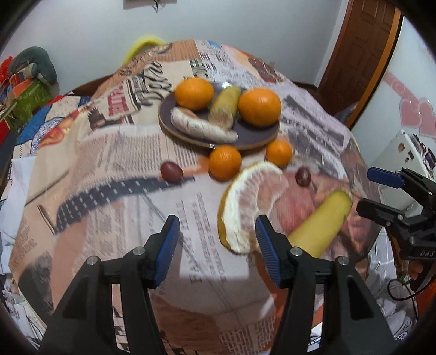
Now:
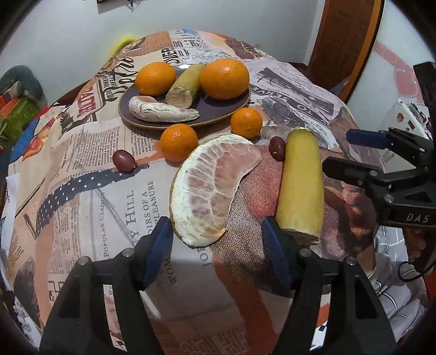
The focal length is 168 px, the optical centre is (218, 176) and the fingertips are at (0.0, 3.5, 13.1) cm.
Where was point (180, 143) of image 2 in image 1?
[230, 165]
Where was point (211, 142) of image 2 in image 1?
[254, 168]
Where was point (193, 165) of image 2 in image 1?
[241, 188]
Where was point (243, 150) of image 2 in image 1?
[276, 178]
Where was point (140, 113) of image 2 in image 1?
[186, 128]
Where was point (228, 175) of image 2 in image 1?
[266, 198]
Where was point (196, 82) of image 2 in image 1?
[236, 105]
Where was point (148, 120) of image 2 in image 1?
[194, 136]
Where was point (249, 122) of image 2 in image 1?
[283, 154]
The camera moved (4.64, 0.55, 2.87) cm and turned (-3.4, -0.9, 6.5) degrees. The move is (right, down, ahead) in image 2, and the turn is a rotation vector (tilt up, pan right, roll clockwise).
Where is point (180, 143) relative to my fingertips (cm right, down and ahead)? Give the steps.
Match in image 1: (230, 165)
Lens distortion: small
Corrected for the turn = (230, 165) rotated by (3.4, 0.9, -6.5) degrees = (231, 153)
Parallax in x = 231 - 180 = 51 px
Pixels from centre = 231 - 218 = 13 px
Depth = (focal length * move right - pixels from centre * move ahead) / parallax = (168 * 4.64 - 13 * 2.87) / 51 = (779.52 - 37.31) / 51 = 742.21 / 51 = 14.6 cm
Right of the camera = (x - centre x) * depth / focal length = (180 - 218) * 14.6 / 168 = -3.3 cm
Down from the camera = (y - centre y) * depth / focal length = (143 - 176) * 14.6 / 168 = -2.9 cm
Offset = (right, down, depth) - fingertips = (-3.3, -2.9, 14.6) - (0.0, 3.5, 13.1) = (-3.3, -6.4, 1.5) cm
If I closed now, would that point be between the fingertips? no
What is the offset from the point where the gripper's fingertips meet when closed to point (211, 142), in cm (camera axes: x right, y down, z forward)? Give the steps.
Match in image 1: (254, 168)
Lens distortion: small
Corrected for the turn = (254, 168) rotated by (3.4, 0.9, -6.5) degrees = (255, 154)
Parallax in x = 255 - 211 = 44 px
Pixels from centre = 255 - 218 = 37 px
Depth = (focal length * move right - pixels from centre * move ahead) / parallax = (168 * 4.64 - 37 * 2.87) / 44 = (779.52 - 106.19) / 44 = 673.33 / 44 = 15.3 cm
Right of the camera = (x - centre x) * depth / focal length = (211 - 218) * 15.3 / 168 = -0.6 cm
Down from the camera = (y - centre y) * depth / focal length = (142 - 176) * 15.3 / 168 = -3.1 cm
Offset = (right, down, depth) - fingertips = (-0.6, -3.1, 15.3) - (0.0, 3.5, 13.1) = (-0.6, -6.6, 2.2) cm
If I closed now, would that point be between the fingertips? no
